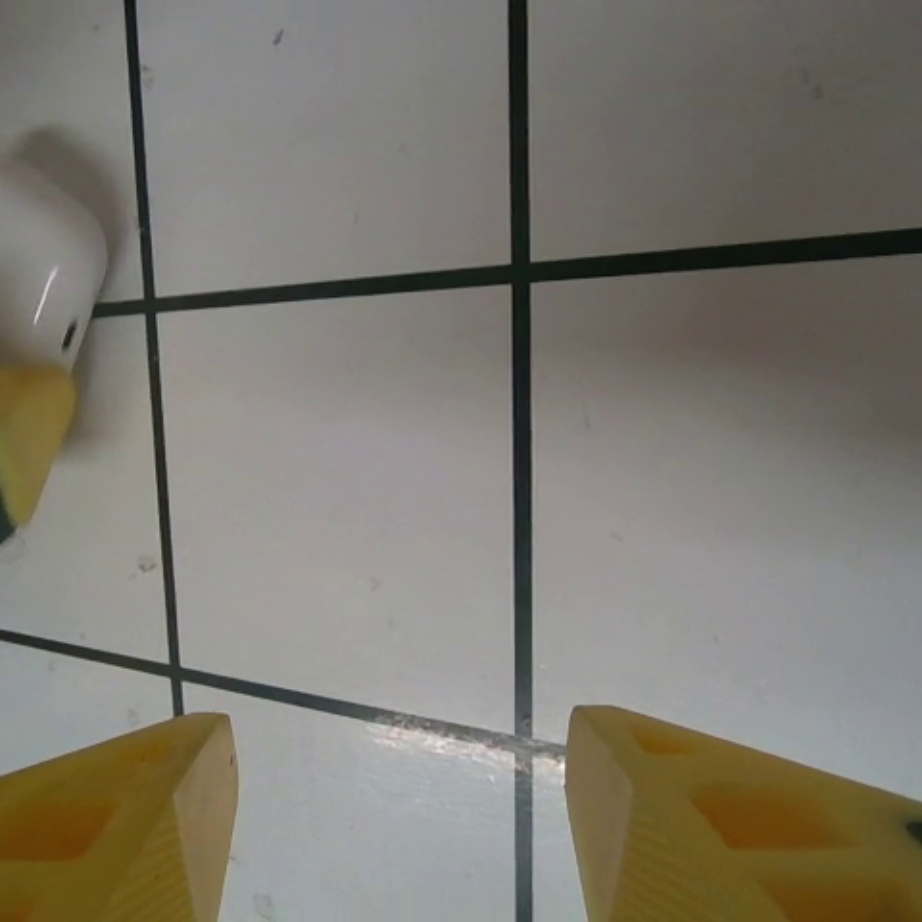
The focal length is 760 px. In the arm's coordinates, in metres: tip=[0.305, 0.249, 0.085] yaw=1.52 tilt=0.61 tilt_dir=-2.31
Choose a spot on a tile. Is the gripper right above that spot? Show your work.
Tile: at (339, 431)
Spot straight below the gripper: (565, 605)
Error right in the picture ≈ -0.052 m
Error up in the picture ≈ 0.035 m
Picture right, in the arm's axes = (cos(yaw), sin(yaw)) = (cos(1.52), sin(1.52)) = (0.051, 0.999)
Picture up, in the arm's axes = (-sin(yaw), cos(yaw)) = (-0.999, 0.051)
Move = error right * picture right + error up * picture up = -0.052 * (0.051, 0.999) + 0.035 * (-0.999, 0.051) = (-0.038, -0.050) m
Target = tip + move = (0.305, 0.249) + (-0.038, -0.050) = (0.267, 0.199) m
Distance to move = sqrt((-0.038)^2 + (-0.050)^2) = 0.063 m
Lined up (within 0.02 m)? 0.063 >= 0.02, so no
